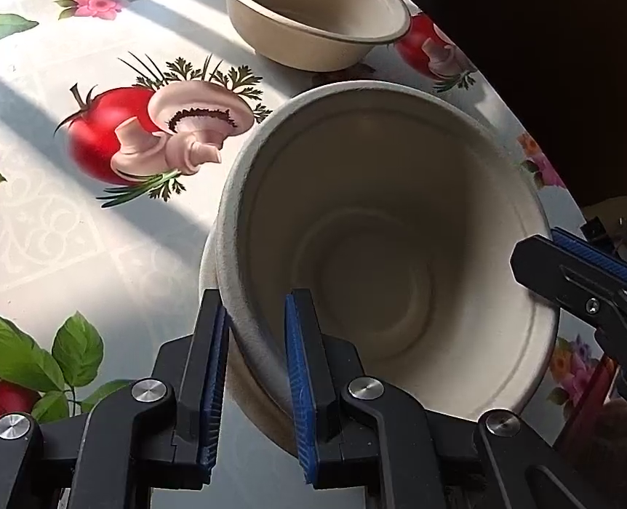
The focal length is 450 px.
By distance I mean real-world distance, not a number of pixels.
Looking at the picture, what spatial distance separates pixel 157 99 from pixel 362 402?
202 mm

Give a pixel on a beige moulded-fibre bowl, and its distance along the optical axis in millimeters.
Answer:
(388, 255), 187 millimeters

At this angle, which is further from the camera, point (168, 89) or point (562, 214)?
point (562, 214)

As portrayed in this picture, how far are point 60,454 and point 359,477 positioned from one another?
5.3cm

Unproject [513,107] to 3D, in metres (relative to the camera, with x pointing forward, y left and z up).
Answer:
(0.909, -0.467, 0.315)

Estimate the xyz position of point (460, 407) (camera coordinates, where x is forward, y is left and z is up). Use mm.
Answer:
(153, -55, -57)

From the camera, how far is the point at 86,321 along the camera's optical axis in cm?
16.1

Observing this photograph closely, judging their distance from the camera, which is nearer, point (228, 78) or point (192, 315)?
point (192, 315)

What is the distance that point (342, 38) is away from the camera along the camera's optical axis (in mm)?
210

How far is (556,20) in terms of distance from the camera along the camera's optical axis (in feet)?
2.430

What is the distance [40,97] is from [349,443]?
226mm

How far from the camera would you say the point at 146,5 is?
0.835 ft

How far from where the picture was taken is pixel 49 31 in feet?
0.714

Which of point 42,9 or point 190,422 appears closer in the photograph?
point 190,422

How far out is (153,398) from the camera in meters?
0.078

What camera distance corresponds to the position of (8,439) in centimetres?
6.1

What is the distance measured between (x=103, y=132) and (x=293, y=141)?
11.4 cm

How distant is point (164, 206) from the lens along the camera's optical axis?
0.196m
